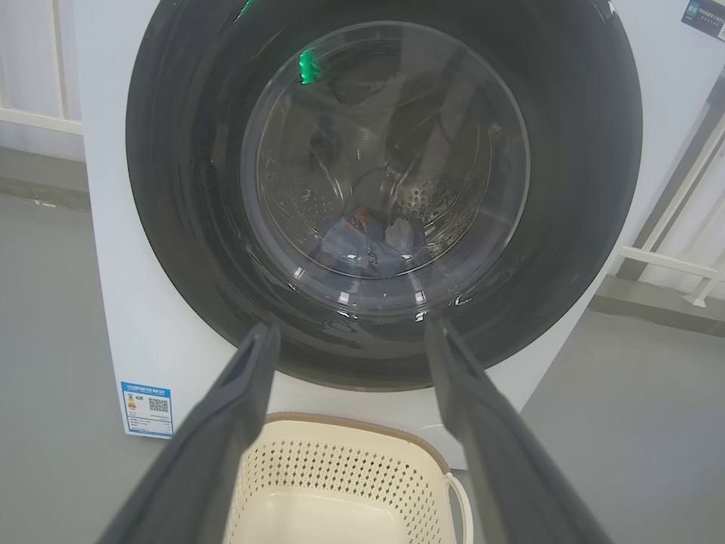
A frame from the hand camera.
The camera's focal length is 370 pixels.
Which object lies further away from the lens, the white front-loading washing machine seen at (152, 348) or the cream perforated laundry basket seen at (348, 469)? The cream perforated laundry basket
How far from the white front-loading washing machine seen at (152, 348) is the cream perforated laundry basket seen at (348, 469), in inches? 12.4 in
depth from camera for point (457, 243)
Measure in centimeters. 43.6 cm
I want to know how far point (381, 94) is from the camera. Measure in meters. 0.353 m
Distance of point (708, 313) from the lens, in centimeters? 125.4 cm
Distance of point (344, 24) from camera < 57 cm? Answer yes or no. Yes
